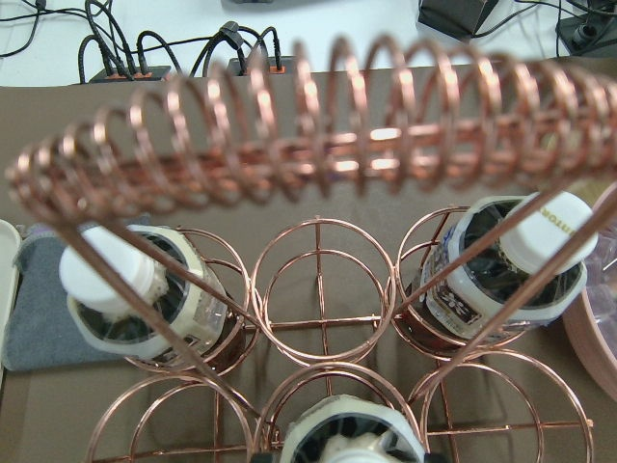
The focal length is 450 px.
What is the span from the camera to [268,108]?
2.66 inches

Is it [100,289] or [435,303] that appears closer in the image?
[100,289]

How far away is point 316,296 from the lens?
14.83 inches

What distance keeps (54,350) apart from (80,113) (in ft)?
0.793

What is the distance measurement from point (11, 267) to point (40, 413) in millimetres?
130

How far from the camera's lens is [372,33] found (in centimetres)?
62.7

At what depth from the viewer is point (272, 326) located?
36.7cm

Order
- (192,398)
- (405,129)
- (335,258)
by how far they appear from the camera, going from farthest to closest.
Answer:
(335,258), (192,398), (405,129)

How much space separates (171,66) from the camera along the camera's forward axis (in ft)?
1.979

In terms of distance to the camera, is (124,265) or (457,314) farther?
(457,314)

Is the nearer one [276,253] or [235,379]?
[235,379]

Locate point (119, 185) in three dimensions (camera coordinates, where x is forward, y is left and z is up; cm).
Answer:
(6.1, 2.6, 0.6)

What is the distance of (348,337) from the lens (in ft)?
1.191

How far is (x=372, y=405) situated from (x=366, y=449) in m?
0.026

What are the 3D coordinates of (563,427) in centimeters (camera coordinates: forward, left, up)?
(33.2, -19.0, -14.8)

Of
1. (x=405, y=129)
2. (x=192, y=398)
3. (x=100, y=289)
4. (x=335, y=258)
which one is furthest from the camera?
(x=335, y=258)

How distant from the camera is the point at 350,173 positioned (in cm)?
6.2

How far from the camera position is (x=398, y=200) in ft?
1.347

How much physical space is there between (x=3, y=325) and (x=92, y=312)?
0.247 meters

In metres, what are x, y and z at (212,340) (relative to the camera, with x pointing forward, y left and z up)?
(0.250, 0.054, -0.062)

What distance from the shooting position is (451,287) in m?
0.209

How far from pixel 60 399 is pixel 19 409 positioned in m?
0.032

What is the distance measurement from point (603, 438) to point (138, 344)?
1.113ft
